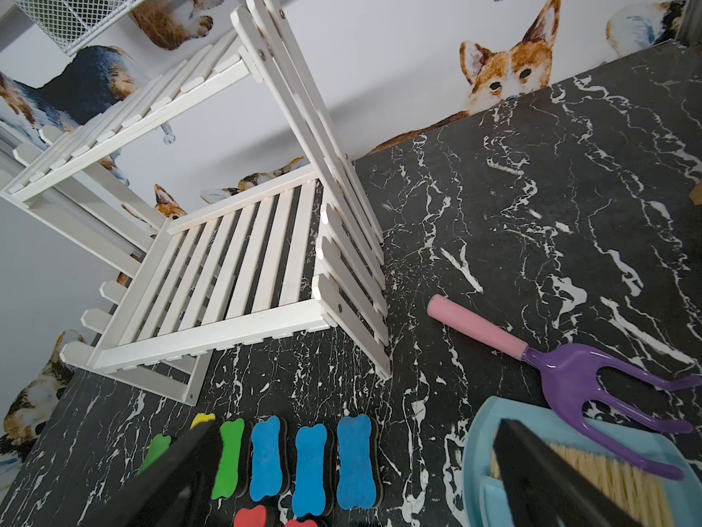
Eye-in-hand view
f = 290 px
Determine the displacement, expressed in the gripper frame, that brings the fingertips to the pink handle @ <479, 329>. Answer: 115 millimeters to the right, 97 millimeters down, 179 millimeters forward
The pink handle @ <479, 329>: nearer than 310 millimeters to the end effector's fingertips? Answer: yes
